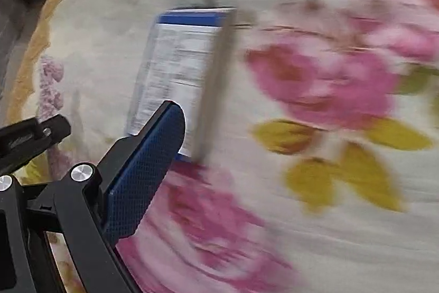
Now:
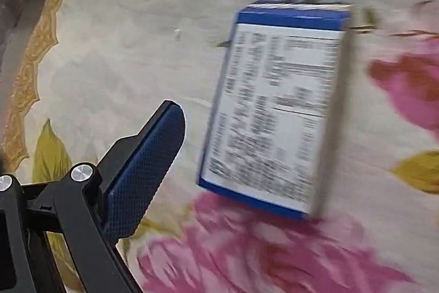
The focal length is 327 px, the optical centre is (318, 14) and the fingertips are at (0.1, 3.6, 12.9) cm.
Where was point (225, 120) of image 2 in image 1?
[143, 90]
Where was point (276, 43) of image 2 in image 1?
[178, 36]
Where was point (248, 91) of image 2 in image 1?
[158, 70]
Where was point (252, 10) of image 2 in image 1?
[169, 14]
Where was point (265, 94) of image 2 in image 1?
[169, 72]
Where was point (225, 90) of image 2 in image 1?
[146, 70]
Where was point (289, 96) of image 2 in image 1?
[182, 73]
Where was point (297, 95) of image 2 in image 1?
[187, 72]
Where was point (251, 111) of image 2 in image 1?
[159, 84]
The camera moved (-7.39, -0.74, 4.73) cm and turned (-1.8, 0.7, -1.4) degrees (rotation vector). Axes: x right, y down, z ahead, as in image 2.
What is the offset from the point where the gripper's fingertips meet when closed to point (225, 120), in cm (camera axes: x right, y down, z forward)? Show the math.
Match in image 1: (143, 90)
Lens distortion: too large to triangulate
Depth by eye ≈ 14.1 cm
Right of the camera ≈ -4.3 cm
Down from the camera ≈ 4.9 cm
Offset = (right, down, depth) − fingertips = (-4.3, 4.9, 14.1) − (0.1, 3.6, 12.9) = (-4.4, 1.3, 1.2) cm
Would closing now pinch that exact spot? maybe
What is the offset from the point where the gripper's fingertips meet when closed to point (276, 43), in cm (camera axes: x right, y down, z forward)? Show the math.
Match in image 1: (178, 36)
Lens distortion: too large to triangulate
Depth by eye ≈ 15.1 cm
Right of the camera = (x − centre x) × depth / focal length = (276 − 318) × 15.1 / 327 = -1.9 cm
Down from the camera = (y − centre y) × depth / focal length = (43 − 14) × 15.1 / 327 = 1.3 cm
Offset = (right, down, depth) − fingertips = (-1.9, 1.3, 15.1) − (0.1, 3.6, 12.9) = (-2.0, -2.3, 2.2) cm
Would closing now pinch that exact spot? no
